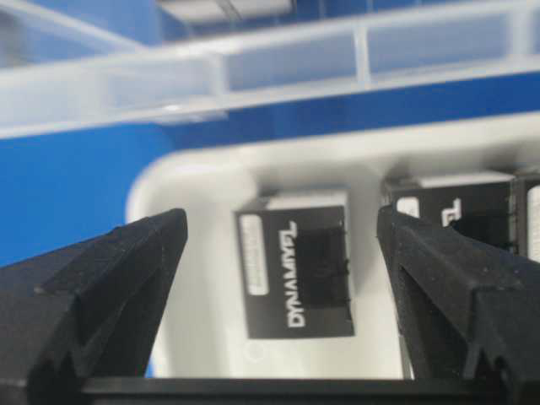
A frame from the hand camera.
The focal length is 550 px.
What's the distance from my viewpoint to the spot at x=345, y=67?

12.0 cm.

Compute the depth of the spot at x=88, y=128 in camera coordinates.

28.8 cm.

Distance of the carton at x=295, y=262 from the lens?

22.9 cm.

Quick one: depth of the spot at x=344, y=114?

27.0 cm.

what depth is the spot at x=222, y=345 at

29.7 cm.

